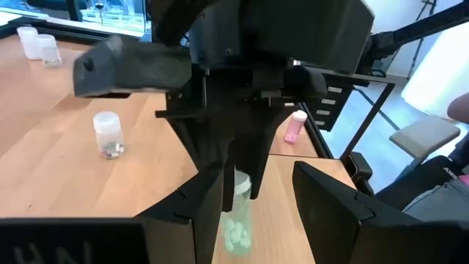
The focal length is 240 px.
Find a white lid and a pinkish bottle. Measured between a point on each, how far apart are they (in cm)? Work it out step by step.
White lid: pixel (106, 122), depth ≈ 31.3 cm
Pinkish bottle: pixel (294, 131), depth ≈ 43.6 cm
Difference in the image plane ≈ 27.8 cm
Depth difference = 43.6 − 31.3 = 12.3 cm
Total distance = √(difference in the image plane² + depth difference²) = √(27.8² + 12.3²) = 30.4 cm
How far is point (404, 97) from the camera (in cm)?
294.9
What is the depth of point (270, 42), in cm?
12.2
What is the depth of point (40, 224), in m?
0.04
